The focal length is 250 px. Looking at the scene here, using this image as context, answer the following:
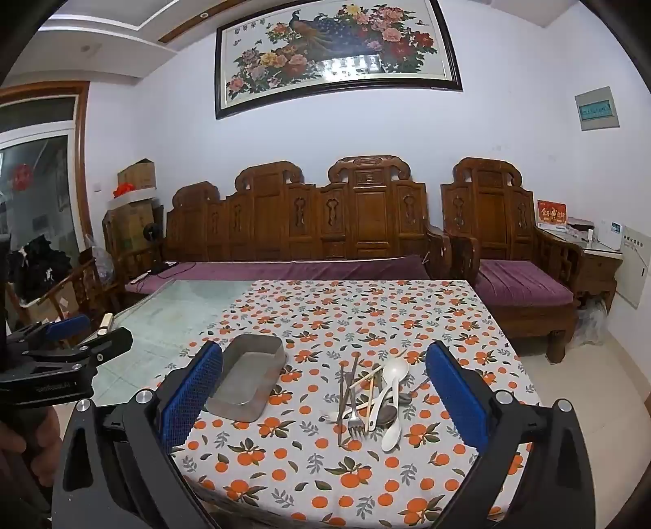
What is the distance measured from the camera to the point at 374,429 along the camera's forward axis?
1.146 feet

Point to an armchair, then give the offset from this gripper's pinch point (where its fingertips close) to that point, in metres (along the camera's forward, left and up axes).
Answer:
[517, 285], offset (0.782, -0.897, -0.014)

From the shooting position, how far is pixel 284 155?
158.1cm

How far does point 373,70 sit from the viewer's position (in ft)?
4.012

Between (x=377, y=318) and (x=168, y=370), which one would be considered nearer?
(x=168, y=370)

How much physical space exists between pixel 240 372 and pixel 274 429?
17.8 centimetres

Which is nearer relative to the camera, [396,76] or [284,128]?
[396,76]

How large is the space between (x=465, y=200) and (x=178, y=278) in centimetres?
195.3

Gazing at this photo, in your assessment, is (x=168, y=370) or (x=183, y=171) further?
(x=183, y=171)

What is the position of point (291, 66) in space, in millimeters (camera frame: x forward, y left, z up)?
(1315, 228, 1474)

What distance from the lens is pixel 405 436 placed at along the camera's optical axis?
325 mm

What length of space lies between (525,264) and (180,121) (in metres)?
2.859

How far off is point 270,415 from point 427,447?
27.5 centimetres

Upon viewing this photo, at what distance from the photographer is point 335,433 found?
350 millimetres

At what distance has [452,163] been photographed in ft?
4.391

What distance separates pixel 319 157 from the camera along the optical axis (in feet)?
5.038

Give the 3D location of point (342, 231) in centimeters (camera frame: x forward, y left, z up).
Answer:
(156.2, -11.8, 27.3)

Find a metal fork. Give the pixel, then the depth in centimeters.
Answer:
(355, 421), 36.8 centimeters

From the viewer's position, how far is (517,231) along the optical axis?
1.256 metres
